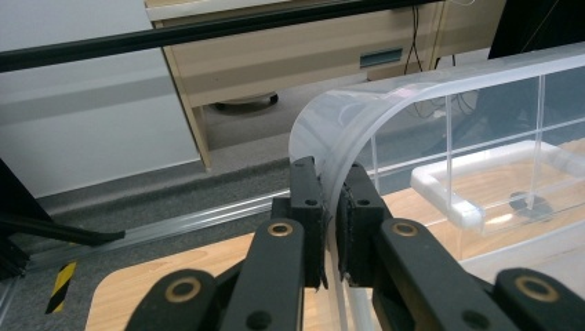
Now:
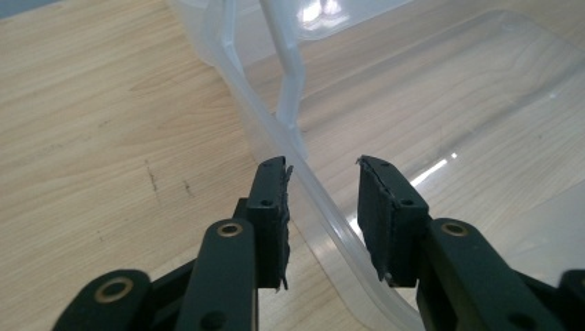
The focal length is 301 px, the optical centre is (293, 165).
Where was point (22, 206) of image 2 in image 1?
out of view
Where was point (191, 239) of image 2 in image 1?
out of view
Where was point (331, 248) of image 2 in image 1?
out of view
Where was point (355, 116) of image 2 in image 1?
out of view
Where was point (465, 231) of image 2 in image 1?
on the gripper
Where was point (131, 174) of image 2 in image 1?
out of view
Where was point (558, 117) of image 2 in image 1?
out of view
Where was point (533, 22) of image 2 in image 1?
out of view
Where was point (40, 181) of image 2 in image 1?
out of view
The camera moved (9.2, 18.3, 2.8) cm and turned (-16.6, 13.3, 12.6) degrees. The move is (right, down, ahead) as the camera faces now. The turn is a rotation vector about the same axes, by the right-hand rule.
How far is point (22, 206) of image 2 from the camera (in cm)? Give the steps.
Match in image 1: out of view, so can't triangulate
Depth ≈ 21.8 cm
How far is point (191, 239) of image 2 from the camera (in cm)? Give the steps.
Match in image 1: out of view, so can't triangulate
Depth ≈ 19.8 cm
